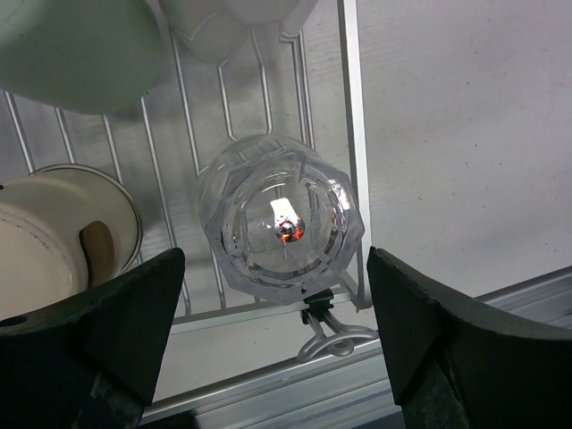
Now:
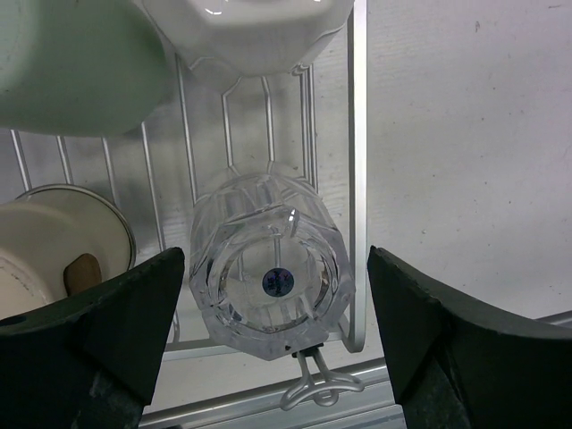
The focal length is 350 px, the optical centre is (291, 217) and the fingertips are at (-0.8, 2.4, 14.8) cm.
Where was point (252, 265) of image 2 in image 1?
[263, 212]
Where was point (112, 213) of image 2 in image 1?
[118, 190]
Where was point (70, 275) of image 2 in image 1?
[85, 237]
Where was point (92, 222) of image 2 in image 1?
[101, 194]
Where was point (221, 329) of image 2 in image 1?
[237, 276]
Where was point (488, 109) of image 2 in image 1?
[472, 73]
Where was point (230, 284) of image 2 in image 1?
[243, 231]
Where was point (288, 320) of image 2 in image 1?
[301, 266]
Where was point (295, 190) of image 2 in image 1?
[298, 143]
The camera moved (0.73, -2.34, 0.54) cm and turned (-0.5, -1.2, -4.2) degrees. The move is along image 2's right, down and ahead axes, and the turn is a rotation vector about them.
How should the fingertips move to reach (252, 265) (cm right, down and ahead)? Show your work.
In image 1: (263, 212)
Lens distortion: small
Corrected for the turn = (263, 212) rotated by (0.5, 1.2, 4.2) degrees = (271, 207)
Shift in y = 207 - 265 = -58 px
Pixels from centre = 207 - 217 = -10 px
Depth = (focal length * move down - pixels from centre * move ahead) / shift = (350 * (-2.34) - (-10) * 0.54) / (-58) = (-819 - (-5.4)) / (-58) = -813.6 / (-58) = 14.0 cm
Right of the camera = (x - centre x) * depth / focal length = (252 - 291) * 14.0 / 350 = -1.6 cm
Down from the camera = (y - centre y) * depth / focal length = (265 - 217) * 14.0 / 350 = 1.9 cm
From the fingertips = (right, down, depth) - fingertips = (-1.6, 1.9, 14.0) - (-0.8, 2.4, 14.8) = (-0.8, -0.5, -0.8) cm
Between the fingers? yes
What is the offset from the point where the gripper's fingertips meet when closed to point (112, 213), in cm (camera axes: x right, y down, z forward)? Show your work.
In image 1: (118, 190)
Lens distortion: small
Corrected for the turn = (118, 190) rotated by (0.5, 1.2, 4.2) degrees = (129, 175)
Shift in y = 175 - 213 = -38 px
Pixels from centre = 175 - 217 = -42 px
Depth = (focal length * move down - pixels from centre * move ahead) / shift = (350 * (-2.34) - (-42) * 0.54) / (-38) = (-819 - (-22.68)) / (-38) = -796.32 / (-38) = 21.0 cm
Right of the camera = (x - centre x) * depth / focal length = (112 - 291) * 21.0 / 350 = -10.7 cm
Down from the camera = (y - centre y) * depth / focal length = (213 - 217) * 21.0 / 350 = -0.2 cm
From the fingertips = (right, down, depth) - fingertips = (-10.7, -0.2, 21.0) - (-0.8, 2.4, 14.8) = (-9.9, -2.6, 6.2) cm
Between the fingers? no
